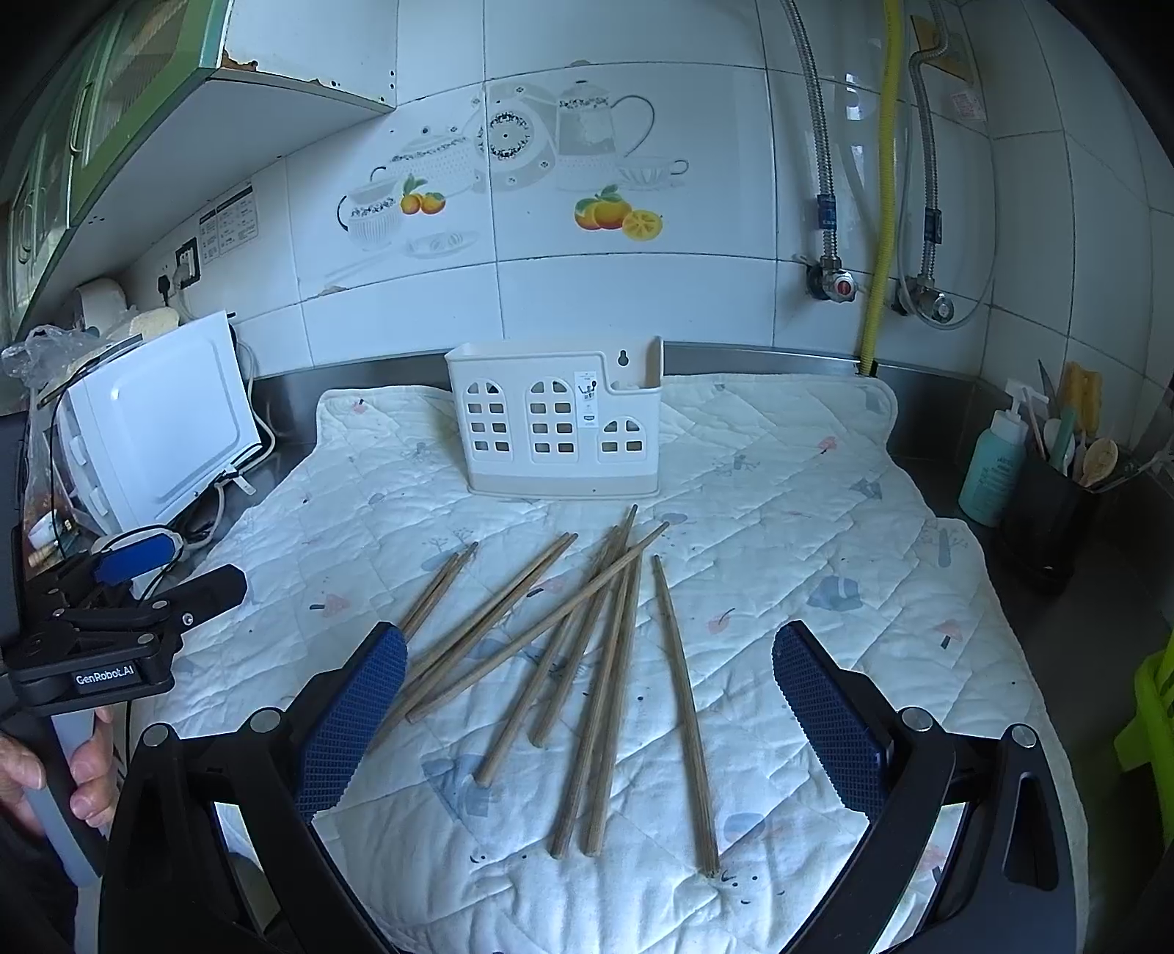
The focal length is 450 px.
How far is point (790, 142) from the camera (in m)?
0.350
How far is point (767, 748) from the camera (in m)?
0.203
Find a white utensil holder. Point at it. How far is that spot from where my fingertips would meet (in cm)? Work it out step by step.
Where the fingertips would meet: at (588, 624), depth ≈ 12.9 cm
White utensil holder: at (556, 419), depth ≈ 39.5 cm
Ahead = object depth − fingertip depth = 39.5 − 12.9 = 26.6 cm
Right of the fingertips ≈ -2.6 cm
Down from the fingertips ≈ -10.7 cm
Distance = √(ahead² + right² + down²) = √(26.6² + (-2.6)² + (-10.7)²) = 28.8 cm
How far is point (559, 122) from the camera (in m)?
0.382
